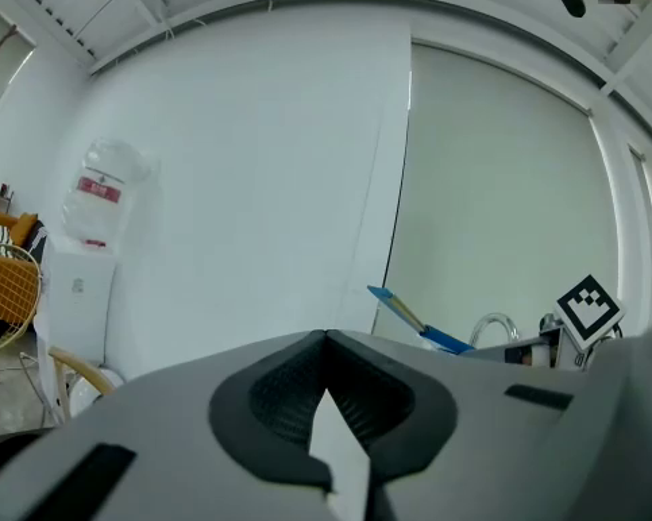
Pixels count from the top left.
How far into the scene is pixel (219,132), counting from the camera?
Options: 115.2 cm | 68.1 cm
68.1 cm
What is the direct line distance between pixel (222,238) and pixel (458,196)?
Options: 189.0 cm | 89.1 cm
89.1 cm
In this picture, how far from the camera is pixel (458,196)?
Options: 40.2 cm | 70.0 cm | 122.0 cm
70.0 cm
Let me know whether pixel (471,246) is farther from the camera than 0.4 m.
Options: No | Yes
Yes
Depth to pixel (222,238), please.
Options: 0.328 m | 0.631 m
0.631 m
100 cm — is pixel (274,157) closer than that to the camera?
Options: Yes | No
Yes
